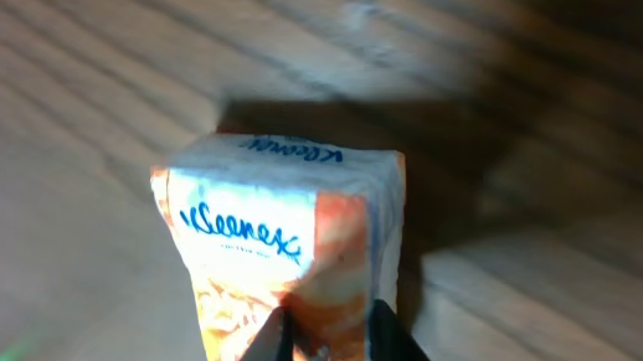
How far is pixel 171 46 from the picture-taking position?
10.0 centimetres

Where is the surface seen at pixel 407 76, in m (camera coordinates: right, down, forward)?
(0.018, -0.022, 0.084)

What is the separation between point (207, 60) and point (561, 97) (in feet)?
0.254

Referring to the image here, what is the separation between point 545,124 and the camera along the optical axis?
7.9cm

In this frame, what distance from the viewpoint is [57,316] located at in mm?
198

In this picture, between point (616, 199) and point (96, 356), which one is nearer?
point (616, 199)

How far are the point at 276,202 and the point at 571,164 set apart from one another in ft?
0.198

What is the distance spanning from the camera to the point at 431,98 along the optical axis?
0.275ft

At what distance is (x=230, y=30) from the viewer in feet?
0.305

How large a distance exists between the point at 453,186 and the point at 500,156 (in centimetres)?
1.2

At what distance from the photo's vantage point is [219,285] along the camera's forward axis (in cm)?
10.2

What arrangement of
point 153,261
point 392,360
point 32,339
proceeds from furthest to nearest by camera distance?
point 32,339, point 153,261, point 392,360

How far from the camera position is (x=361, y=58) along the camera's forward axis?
3.36 inches

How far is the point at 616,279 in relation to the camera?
8.8 centimetres

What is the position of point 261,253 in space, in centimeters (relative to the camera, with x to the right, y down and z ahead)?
(-1.3, 1.6, 9.0)

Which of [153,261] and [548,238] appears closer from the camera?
[548,238]

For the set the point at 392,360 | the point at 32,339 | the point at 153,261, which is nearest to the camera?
the point at 392,360

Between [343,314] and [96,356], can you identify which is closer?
[343,314]

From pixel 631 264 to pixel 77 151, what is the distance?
156 millimetres

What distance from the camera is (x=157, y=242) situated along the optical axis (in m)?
0.139

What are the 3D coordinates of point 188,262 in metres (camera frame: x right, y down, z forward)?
(-0.034, 0.021, 0.103)

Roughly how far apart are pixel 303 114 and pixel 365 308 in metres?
0.047
